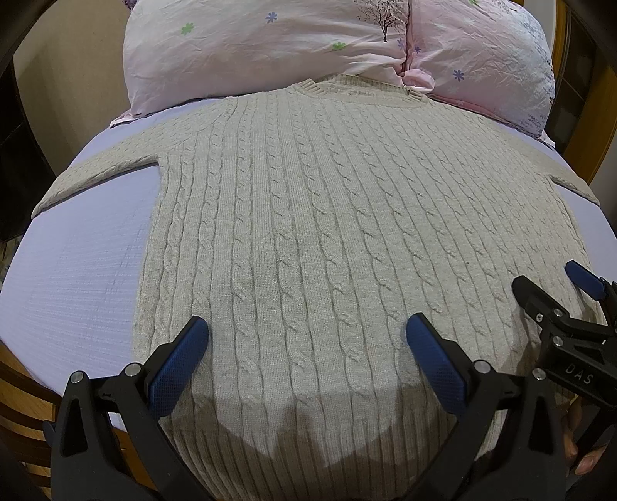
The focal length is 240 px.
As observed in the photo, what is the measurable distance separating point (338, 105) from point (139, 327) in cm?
31.9

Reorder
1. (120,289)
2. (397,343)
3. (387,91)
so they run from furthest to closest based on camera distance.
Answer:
(387,91), (120,289), (397,343)

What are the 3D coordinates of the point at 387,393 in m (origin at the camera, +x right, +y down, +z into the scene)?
(0.039, 0.066, 0.094)

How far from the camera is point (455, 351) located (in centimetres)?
7.4

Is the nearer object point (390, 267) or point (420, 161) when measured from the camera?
point (390, 267)

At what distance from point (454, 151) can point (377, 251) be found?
7.19 inches

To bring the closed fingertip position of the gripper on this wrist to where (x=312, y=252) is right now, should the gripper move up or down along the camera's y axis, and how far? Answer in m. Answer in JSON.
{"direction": "up", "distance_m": 0.036}

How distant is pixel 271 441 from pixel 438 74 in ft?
1.78

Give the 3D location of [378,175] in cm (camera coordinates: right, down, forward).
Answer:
(5.9, -6.3, 17.7)

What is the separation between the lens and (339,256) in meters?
0.14

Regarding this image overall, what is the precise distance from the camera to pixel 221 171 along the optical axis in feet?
0.60

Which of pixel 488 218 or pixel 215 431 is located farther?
pixel 488 218

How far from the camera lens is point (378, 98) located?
0.30 metres

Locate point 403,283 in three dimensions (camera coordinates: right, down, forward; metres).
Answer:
(0.055, 0.017, 0.125)

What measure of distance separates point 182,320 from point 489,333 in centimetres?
17.7

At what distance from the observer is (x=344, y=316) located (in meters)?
0.12

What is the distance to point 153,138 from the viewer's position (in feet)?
0.79

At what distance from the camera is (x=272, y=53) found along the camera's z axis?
0.27 m

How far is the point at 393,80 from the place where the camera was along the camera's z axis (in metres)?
0.31

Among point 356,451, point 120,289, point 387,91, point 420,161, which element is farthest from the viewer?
point 387,91

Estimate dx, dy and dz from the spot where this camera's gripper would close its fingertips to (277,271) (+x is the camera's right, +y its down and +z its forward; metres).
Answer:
(-0.015, -0.025, 0.000)

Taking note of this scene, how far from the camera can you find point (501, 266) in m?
0.13

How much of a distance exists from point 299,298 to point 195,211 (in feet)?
0.33

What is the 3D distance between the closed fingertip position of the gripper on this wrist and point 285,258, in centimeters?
3.4

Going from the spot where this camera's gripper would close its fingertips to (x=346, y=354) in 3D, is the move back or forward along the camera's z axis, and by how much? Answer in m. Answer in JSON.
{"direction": "back", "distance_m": 0.025}

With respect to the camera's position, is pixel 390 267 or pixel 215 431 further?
pixel 390 267

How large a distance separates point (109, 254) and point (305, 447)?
19.1cm
